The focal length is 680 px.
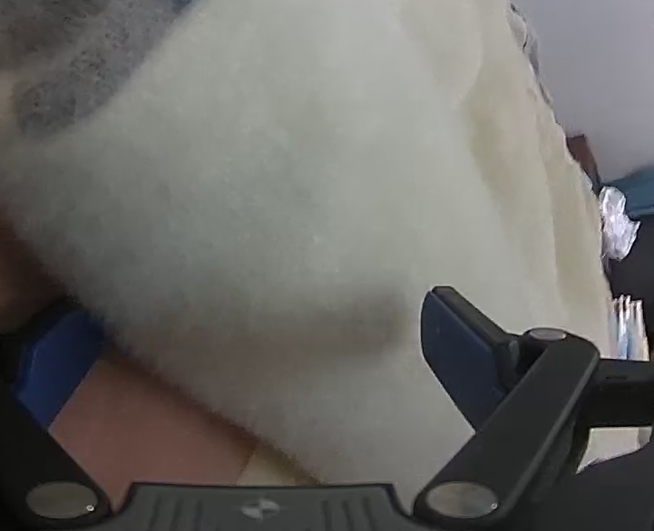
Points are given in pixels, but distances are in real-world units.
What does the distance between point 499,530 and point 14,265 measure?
0.380 feet

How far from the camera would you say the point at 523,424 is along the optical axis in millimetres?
83

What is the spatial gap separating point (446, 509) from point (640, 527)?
0.020 m

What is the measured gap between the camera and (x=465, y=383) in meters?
0.128

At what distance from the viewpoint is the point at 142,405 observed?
0.538 feet

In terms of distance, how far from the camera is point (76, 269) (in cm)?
12.6

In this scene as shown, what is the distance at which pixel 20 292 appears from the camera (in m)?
0.142

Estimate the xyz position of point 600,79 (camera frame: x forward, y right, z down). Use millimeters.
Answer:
(2299, 1001, -635)

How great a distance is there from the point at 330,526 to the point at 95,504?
2.3 cm

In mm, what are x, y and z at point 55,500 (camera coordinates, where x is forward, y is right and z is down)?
(64, -27, 25)

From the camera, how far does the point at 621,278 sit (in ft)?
6.899

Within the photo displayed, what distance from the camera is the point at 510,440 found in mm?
80

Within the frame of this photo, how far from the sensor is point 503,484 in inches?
2.81

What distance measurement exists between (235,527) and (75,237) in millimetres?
75

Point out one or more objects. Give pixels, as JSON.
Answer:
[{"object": "fluffy white garment", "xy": [266, 135]}]
